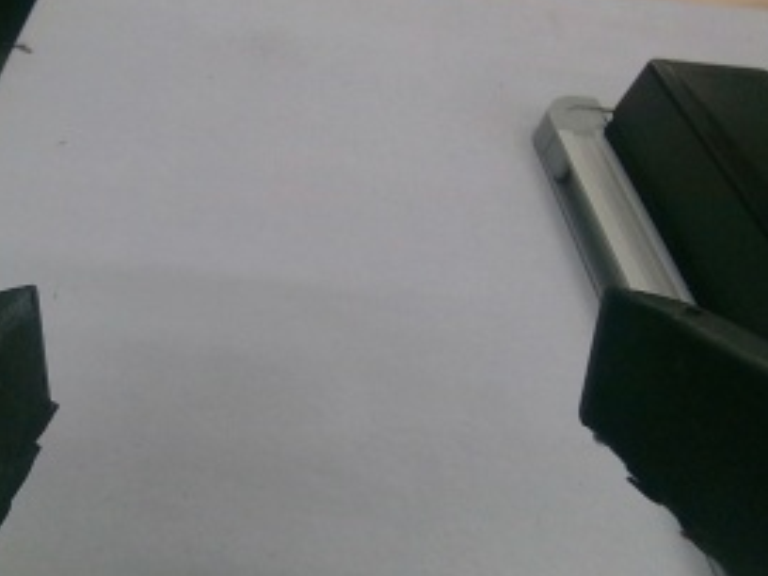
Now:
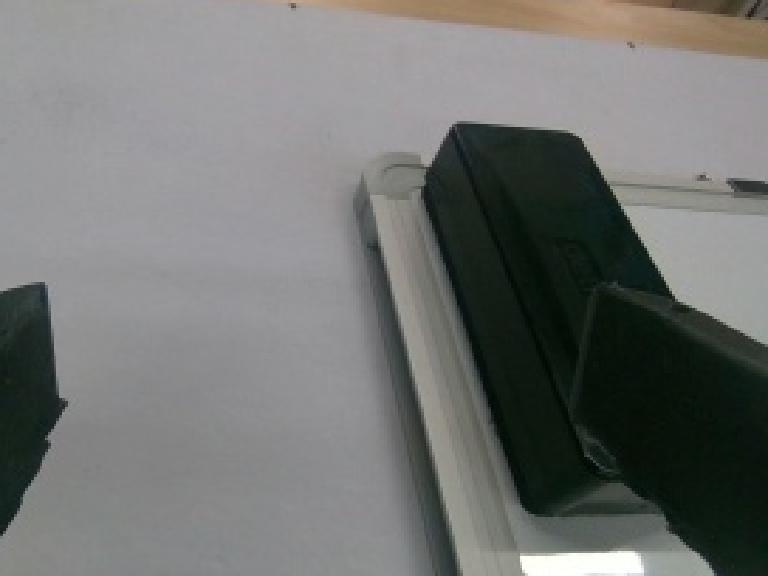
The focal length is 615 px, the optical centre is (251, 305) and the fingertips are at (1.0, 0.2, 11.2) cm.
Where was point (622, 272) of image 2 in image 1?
out of view
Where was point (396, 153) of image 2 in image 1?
[575, 96]
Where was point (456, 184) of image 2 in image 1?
[657, 110]
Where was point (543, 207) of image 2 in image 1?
[752, 130]
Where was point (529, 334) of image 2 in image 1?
[758, 233]
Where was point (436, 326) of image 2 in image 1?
[639, 242]
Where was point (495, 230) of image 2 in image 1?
[709, 147]
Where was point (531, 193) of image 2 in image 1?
[738, 119]
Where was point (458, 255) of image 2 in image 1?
[661, 175]
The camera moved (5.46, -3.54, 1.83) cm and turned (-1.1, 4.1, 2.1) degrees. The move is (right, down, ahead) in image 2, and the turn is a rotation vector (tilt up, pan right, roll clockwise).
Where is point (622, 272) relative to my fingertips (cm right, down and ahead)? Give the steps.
In image 1: out of view, so can't triangulate
Depth by eye ≈ 17.4 cm
Right of the camera = (x - centre x) × depth / focal length = (622 - 251) × 17.4 / 615 = 10.5 cm
Down from the camera = (y - centre y) × depth / focal length = (272 - 305) × 17.4 / 615 = -0.9 cm
Offset = (right, down, depth) - fingertips = (10.5, -0.9, 17.4) - (1.0, 0.2, 11.2) = (9.5, -1.1, 6.2) cm
Would the fingertips close on that exact spot? no
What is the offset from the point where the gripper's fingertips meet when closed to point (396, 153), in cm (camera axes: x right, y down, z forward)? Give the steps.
In image 1: (575, 96)
Lens distortion: small
Corrected for the turn = (575, 96) rotated by (1.1, -4.1, -2.1) degrees = (515, 79)
Disparity in x = 515 - 396 = 119 px
Pixels from centre = 515 - 251 = 264 px
Depth = (focal length × move right - pixels from centre × move ahead) / disparity = (615 × 5.46 - 264 × 1.83) / 119 = (3357.9 - 483.12) / 119 = 2874.78 / 119 = 24.2 cm
Right of the camera = (x - centre x) × depth / focal length = (396 - 251) × 24.2 / 615 = 5.7 cm
Down from the camera = (y - centre y) × depth / focal length = (153 - 305) × 24.2 / 615 = -6.0 cm
Offset = (right, down, depth) - fingertips = (5.7, -6.0, 24.2) - (1.0, 0.2, 11.2) = (4.7, -6.2, 13.0) cm
Would the fingertips close on that exact spot? no
